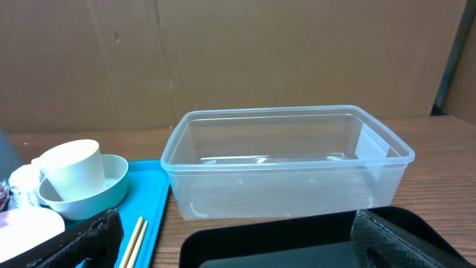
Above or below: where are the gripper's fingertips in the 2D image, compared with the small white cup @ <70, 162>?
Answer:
Below
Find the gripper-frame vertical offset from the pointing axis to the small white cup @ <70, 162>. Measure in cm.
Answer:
Down by 11.2 cm
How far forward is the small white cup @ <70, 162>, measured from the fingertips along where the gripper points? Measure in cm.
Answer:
22.4 cm
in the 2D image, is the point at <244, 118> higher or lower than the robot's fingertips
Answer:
Higher
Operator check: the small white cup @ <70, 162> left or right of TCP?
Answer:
Left
